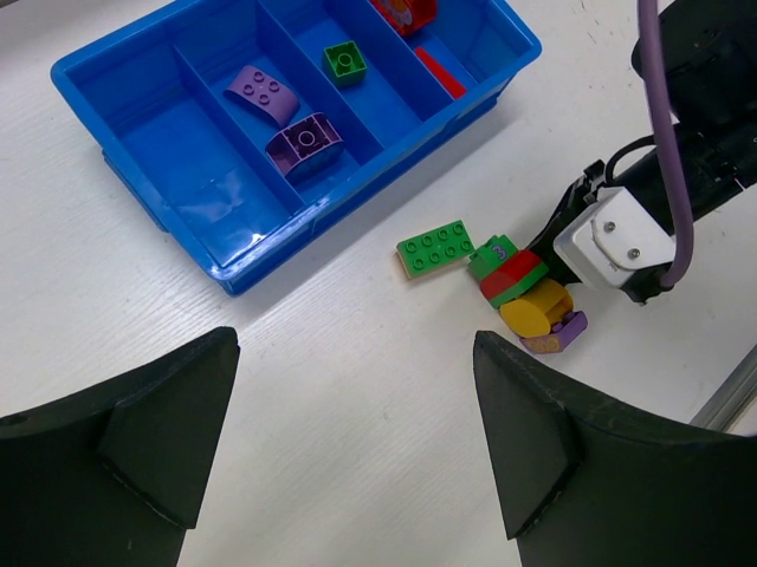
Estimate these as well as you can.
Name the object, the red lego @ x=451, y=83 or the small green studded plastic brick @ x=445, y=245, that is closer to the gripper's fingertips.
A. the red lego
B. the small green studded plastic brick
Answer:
B
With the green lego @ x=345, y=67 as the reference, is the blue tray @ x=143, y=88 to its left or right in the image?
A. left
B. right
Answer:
A
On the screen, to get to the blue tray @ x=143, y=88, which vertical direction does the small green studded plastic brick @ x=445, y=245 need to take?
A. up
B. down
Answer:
A
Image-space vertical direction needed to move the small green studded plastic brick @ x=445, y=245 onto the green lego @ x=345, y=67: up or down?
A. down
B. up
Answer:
B
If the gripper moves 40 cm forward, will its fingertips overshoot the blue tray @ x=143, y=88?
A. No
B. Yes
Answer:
B
